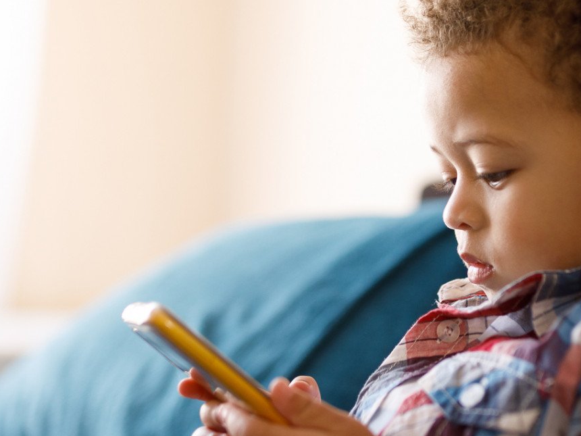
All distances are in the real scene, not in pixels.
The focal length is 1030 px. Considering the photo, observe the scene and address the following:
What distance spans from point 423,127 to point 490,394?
4.09 ft

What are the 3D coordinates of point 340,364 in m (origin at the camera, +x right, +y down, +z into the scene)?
(0.05, 0.15, 1.08)

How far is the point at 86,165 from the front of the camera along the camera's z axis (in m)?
2.49

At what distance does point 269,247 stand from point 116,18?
1308 millimetres

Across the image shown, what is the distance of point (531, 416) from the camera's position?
55cm

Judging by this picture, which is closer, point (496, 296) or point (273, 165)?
point (496, 296)

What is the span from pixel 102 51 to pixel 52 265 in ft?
1.68

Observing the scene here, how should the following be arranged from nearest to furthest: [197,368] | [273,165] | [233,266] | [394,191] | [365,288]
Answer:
[197,368], [365,288], [233,266], [394,191], [273,165]

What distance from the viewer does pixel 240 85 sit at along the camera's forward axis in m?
2.57

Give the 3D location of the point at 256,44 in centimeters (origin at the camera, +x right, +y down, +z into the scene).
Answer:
(-8, -41, 250)

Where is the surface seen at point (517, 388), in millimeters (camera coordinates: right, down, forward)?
(128, 96, 567)

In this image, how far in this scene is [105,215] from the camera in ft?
8.23

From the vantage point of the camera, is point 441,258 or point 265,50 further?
point 265,50

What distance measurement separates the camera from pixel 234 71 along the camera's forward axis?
102 inches

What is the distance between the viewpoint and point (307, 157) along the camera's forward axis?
2266mm

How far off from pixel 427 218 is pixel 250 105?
1379 mm

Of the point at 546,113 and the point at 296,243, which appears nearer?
the point at 546,113

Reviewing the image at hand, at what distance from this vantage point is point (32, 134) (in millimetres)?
2399

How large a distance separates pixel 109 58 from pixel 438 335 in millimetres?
1911

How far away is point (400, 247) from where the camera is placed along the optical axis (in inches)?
45.7

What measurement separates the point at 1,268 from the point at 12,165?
0.22 meters

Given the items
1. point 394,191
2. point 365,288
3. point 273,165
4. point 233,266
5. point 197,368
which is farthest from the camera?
point 273,165

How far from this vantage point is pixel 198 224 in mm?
2623
